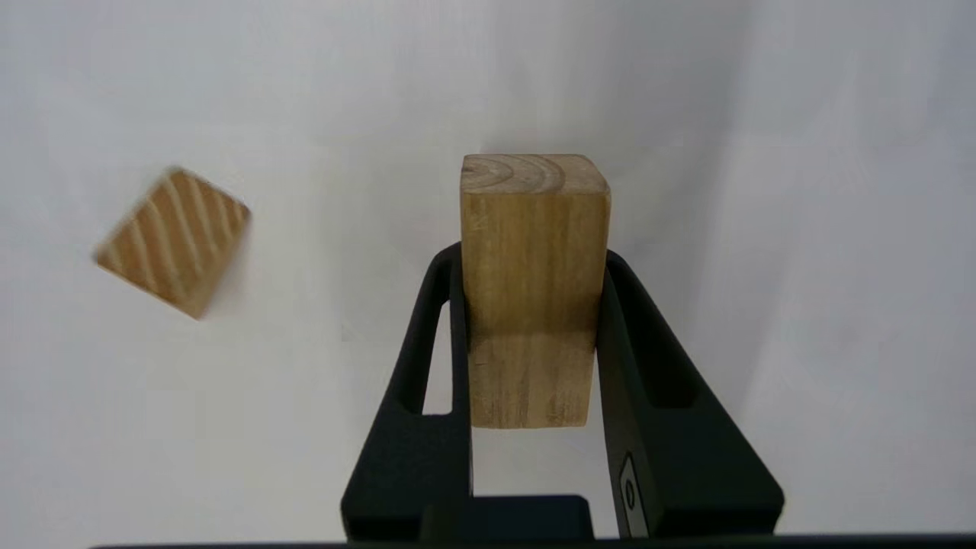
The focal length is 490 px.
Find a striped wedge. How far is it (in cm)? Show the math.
Position in the image: (171, 242)
Opposite edges: (145, 291), (206, 181)
Apparent span = sqrt((206 - 145)^2 + (291 - 181)^2) = 126 px
Physical span ≈ 3.6 cm
Distance = focal length * physical span / apparent span = 490 * 3.6 / 126 = 14.0 cm
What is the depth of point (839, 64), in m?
0.123
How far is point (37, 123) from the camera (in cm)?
14.1
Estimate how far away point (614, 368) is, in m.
0.091
